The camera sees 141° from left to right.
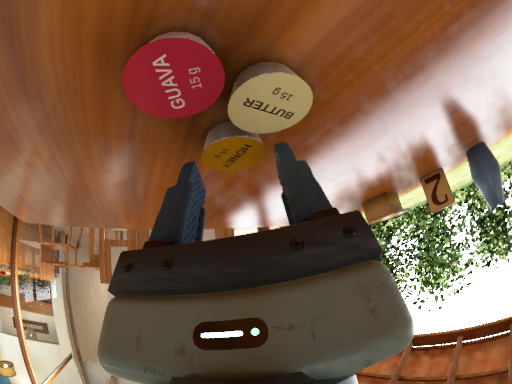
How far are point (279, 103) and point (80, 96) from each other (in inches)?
4.40

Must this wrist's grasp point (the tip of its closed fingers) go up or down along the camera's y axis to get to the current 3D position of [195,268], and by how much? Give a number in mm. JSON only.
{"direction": "down", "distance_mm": 42}

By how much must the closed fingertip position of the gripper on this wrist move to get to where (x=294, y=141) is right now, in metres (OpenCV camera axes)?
(0.045, -0.024, 0.014)

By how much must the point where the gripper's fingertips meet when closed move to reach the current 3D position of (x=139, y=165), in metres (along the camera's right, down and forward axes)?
(-0.085, -0.005, 0.004)

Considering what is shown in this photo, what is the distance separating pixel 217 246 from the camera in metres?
0.066

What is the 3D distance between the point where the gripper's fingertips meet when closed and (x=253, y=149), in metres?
0.022

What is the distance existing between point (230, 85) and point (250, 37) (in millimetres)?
31

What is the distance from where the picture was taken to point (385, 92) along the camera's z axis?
4.61 inches

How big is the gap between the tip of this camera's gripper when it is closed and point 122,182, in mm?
120

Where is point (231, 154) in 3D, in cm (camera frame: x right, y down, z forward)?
(-1.7, -2.5, 13.8)

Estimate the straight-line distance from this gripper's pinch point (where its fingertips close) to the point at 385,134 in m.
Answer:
0.148

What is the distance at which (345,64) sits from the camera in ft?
0.312

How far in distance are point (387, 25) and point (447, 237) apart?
1143.2 cm

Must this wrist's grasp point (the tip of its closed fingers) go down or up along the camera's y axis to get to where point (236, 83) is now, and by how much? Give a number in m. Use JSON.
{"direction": "up", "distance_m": 0.036}

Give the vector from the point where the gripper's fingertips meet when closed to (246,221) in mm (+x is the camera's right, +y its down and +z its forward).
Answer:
(-5, 75, 249)

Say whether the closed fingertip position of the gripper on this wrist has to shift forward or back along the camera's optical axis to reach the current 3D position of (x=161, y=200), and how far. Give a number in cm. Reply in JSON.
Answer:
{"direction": "forward", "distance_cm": 8.1}

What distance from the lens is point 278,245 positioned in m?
0.063

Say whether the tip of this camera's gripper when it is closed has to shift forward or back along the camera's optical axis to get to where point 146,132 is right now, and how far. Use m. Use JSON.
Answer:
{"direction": "back", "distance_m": 0.030}

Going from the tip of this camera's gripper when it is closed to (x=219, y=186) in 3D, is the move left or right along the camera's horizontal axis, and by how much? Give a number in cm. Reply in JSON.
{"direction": "left", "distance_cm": 2.7}

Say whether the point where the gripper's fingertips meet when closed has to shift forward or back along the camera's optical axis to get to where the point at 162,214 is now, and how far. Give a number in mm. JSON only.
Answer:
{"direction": "back", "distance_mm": 52}
